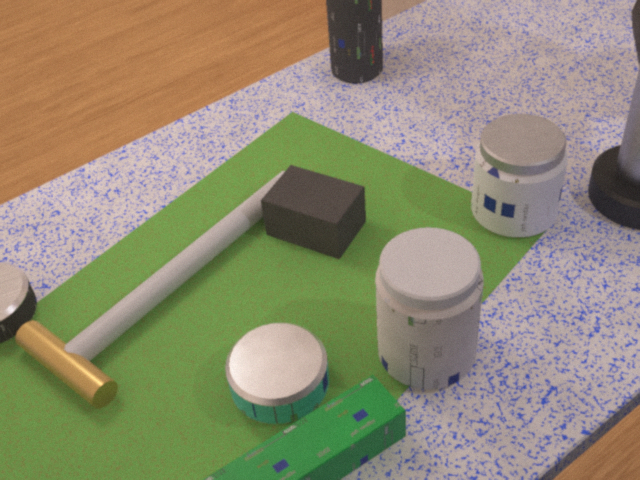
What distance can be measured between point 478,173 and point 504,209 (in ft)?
0.139

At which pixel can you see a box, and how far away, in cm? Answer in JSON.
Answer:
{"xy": [314, 211], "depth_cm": 77.7}

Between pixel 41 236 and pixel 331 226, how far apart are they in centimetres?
31.5

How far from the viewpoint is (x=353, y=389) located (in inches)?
25.28

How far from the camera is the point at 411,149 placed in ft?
2.992

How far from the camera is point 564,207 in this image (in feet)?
2.716

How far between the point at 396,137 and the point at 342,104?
93mm

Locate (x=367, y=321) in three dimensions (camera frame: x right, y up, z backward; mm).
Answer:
(43, -74, -740)

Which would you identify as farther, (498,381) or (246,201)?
(246,201)

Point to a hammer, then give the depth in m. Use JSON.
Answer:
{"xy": [132, 309], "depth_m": 0.741}

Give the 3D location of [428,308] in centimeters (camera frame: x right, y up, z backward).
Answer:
(8.1, -5.1, -60.9)

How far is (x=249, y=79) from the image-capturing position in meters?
2.491

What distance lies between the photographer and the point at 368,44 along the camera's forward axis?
38.25 inches

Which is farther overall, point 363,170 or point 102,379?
point 363,170

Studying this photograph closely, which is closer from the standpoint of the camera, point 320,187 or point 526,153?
point 526,153

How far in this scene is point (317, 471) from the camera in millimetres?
600

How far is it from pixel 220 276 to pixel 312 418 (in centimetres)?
21.6

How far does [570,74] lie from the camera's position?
0.993 m

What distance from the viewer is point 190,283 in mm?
789
